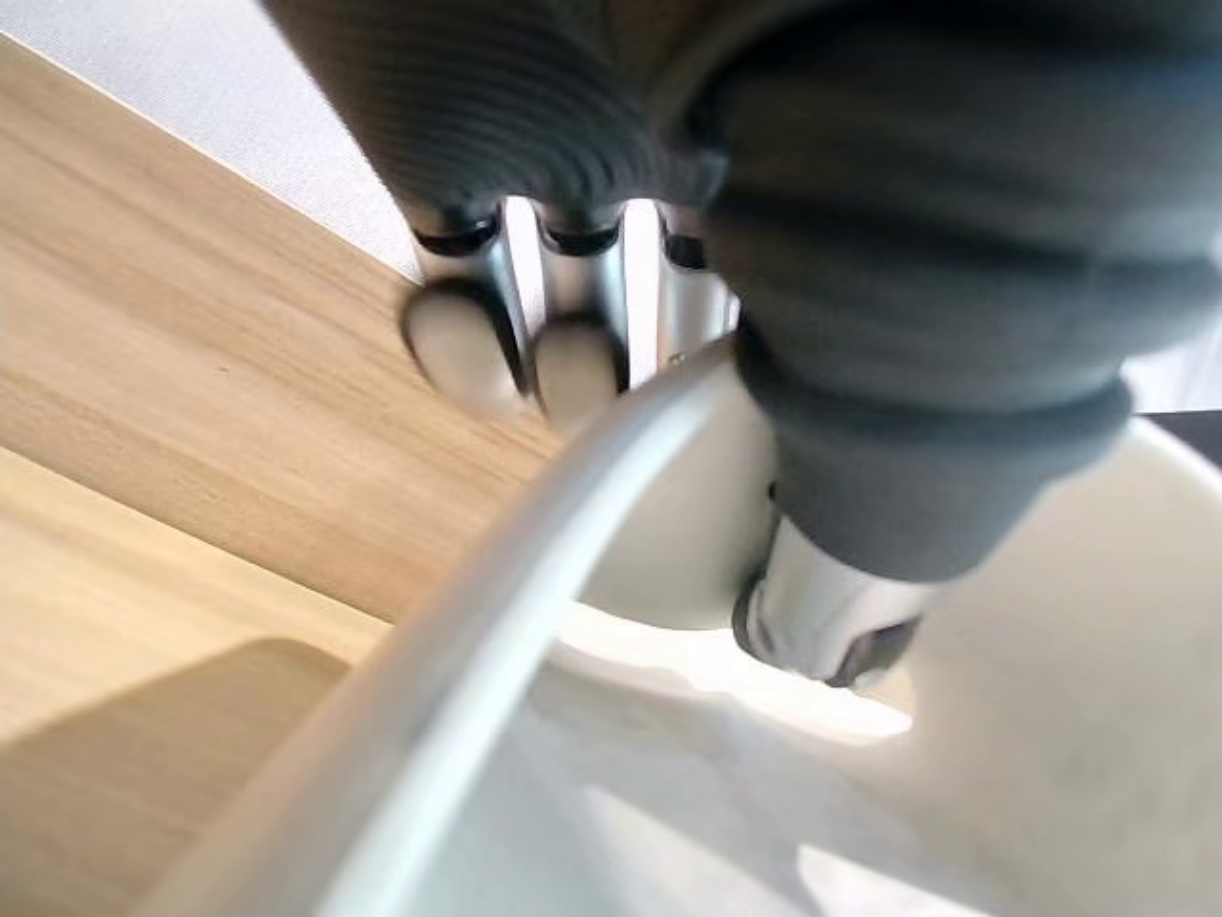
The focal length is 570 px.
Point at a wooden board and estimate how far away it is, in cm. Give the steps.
Location: (205, 363)
Edge pixels: (121, 501), (296, 212)
Size in the image = √((296 − 121)² + (501 − 212)²) = 338 px
True size ≈ 5.2 cm
Distance from the camera = focal length × true size / size in the image = 570 × 5.2 / 338 = 8.8 cm
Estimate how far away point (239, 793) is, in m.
0.062
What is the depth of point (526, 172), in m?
0.069
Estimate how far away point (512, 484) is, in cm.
10.4
